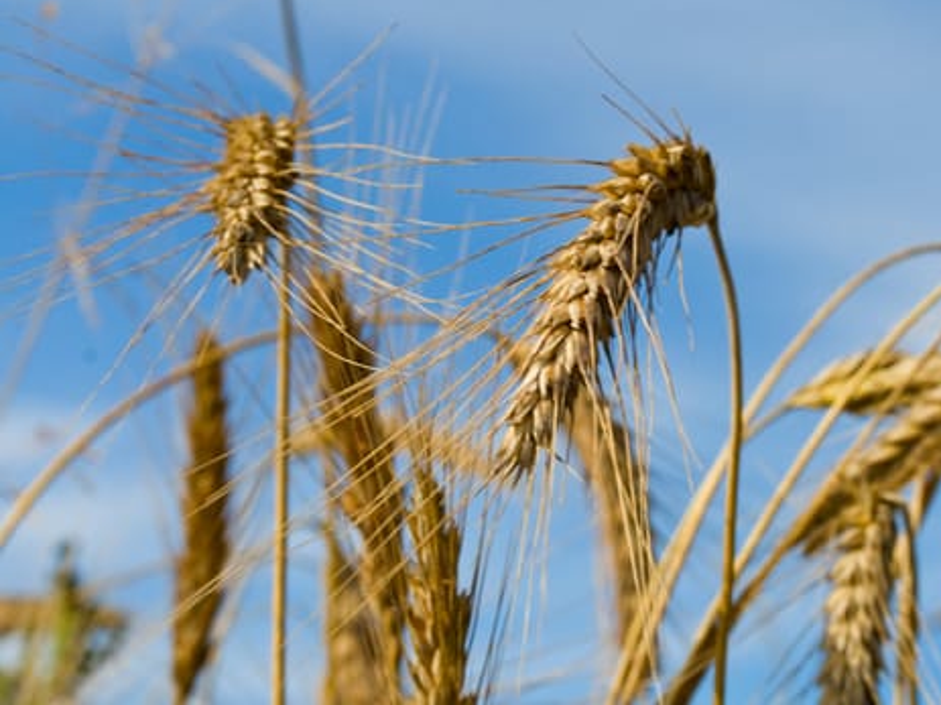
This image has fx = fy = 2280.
the wheat husk at pixel x=600, y=285 how wide Answer: About 1.8 centimetres.
Tell me the distance from the camera to the wheat husk at pixel x=600, y=285. Answer: About 46.6 centimetres.
